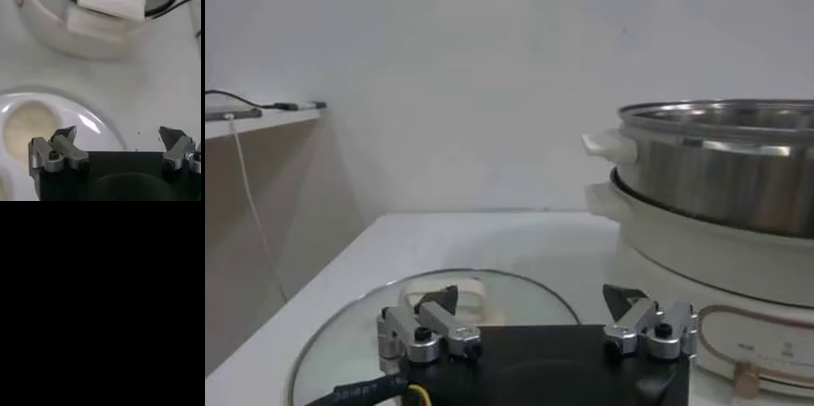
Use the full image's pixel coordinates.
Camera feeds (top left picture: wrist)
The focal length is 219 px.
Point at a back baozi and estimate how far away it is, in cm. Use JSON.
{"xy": [29, 129], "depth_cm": 34.4}
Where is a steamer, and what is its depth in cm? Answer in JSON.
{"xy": [46, 16], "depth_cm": 37.9}
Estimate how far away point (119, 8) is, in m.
0.267
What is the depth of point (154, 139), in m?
0.407
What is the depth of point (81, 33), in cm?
38.2
